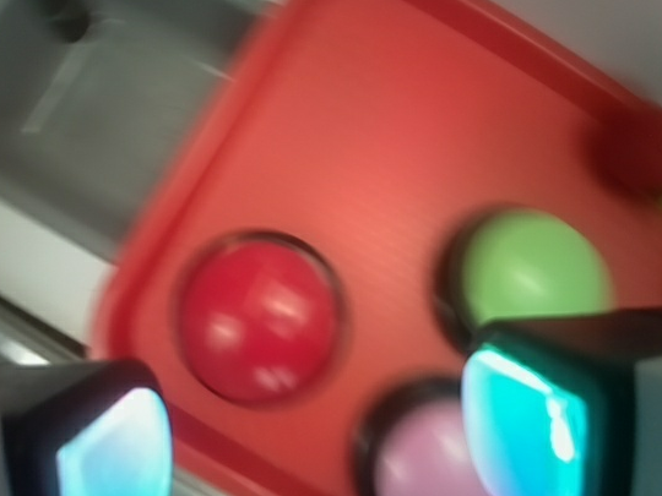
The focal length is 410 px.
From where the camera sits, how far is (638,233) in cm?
23.0

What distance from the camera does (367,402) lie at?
206 mm

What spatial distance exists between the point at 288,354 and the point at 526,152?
0.17 meters

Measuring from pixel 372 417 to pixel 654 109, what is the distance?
24.5 cm

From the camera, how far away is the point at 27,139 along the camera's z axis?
0.21 metres

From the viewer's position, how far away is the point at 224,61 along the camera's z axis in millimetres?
224

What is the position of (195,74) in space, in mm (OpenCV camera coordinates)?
(-77, -99, 222)

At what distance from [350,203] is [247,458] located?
139 millimetres

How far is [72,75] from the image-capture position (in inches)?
8.53

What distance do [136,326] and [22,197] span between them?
0.10m

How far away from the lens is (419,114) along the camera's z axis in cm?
22.8

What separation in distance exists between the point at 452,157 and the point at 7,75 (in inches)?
10.32

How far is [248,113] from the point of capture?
219 millimetres

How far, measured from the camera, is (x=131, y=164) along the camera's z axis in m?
0.21

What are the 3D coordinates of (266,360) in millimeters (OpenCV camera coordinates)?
(-28, 50, 179)

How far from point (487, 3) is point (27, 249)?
296mm

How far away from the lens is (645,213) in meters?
0.23

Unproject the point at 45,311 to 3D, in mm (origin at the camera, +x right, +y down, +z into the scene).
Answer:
(-149, 34, 201)
